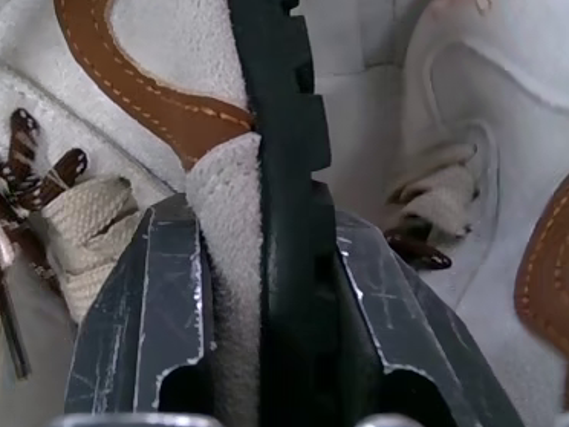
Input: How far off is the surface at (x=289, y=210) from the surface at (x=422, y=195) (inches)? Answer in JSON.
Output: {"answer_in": 2.5}
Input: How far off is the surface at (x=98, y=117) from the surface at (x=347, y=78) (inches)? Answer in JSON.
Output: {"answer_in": 4.2}
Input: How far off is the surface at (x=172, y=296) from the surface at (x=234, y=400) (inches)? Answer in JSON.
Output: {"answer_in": 0.7}
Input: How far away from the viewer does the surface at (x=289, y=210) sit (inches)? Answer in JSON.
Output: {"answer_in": 3.0}
